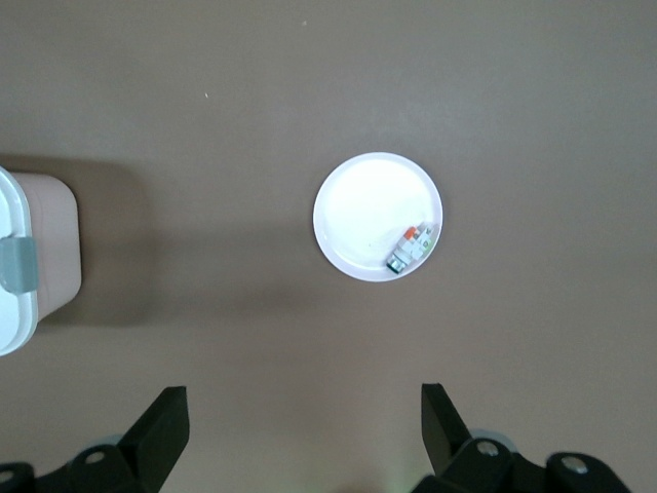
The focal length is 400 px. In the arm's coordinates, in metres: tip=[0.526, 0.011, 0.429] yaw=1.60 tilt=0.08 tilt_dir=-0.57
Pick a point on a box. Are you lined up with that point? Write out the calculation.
Box: pixel (26, 257)
Spot straight below the gripper: (333, 236)
Gap right in the image: about -0.348 m
Gap up in the image: about 0.002 m
Image right, in the arm's axes = (cos(yaw), sin(yaw)) = (cos(1.60), sin(1.60)) = (-0.029, 1.000)
Image up, in the arm's axes = (-sin(yaw), cos(yaw)) = (-1.000, -0.029)
Move = gap right * image right + gap up * image up = -0.348 * (-0.029, 1.000) + 0.002 * (-1.000, -0.029) = (0.008, -0.348) m
Goal = tip + move = (0.526, 0.011) + (0.008, -0.348) = (0.534, -0.337) m
Length of the move = sqrt(0.008^2 + (-0.348)^2) = 0.348 m
Lined up (within 0.02 m)? 0.348 >= 0.02, so no
